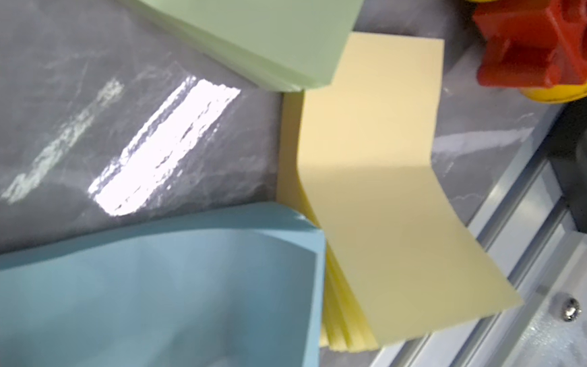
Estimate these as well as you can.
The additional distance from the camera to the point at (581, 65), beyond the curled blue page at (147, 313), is 5.7 centimetres.
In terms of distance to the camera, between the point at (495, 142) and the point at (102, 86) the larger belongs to the point at (495, 142).
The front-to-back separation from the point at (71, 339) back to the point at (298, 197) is 3.6 centimetres.
